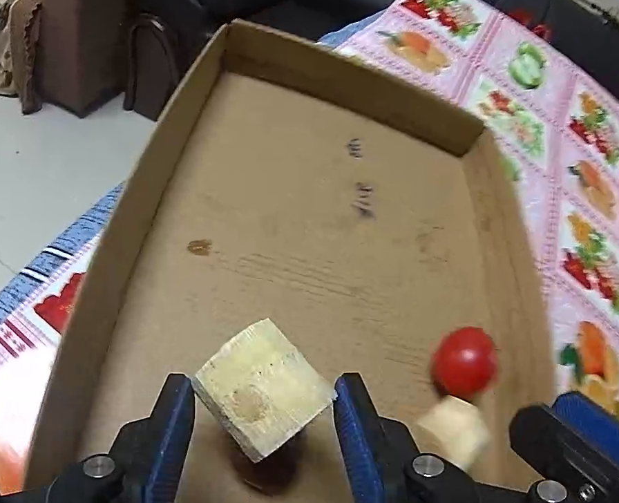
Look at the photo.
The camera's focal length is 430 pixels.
### Give me the range from the camera to the box located at (174, 154). No need to be exact. Use a full sentence.
In camera coordinates, the box located at (174, 154) has a depth of 207 millimetres.

### Give me the range from the camera to the spot at pixel (487, 475). No need to be exact. Use a full sentence.
In camera coordinates, the spot at pixel (487, 475) has a depth of 176 millimetres.

### Give me the range from the camera to the pale fruit chunk located at (262, 399). No need to be exact. Use a full sentence.
In camera coordinates, the pale fruit chunk located at (262, 399) has a depth of 105 millimetres.

### Give me the range from the camera to the spot at pixel (9, 420). No need to be exact. Use a full sentence.
In camera coordinates, the spot at pixel (9, 420) has a depth of 122 millimetres.

### Give me the range from the camera to the spot at pixel (54, 118). No need to be exact. Use a full sentence.
In camera coordinates, the spot at pixel (54, 118) has a depth of 1233 millimetres.

### Give me the range from the camera to the spot at pixel (103, 107). No need to be exact. Use a full sentence.
In camera coordinates, the spot at pixel (103, 107) has a depth of 1324 millimetres.

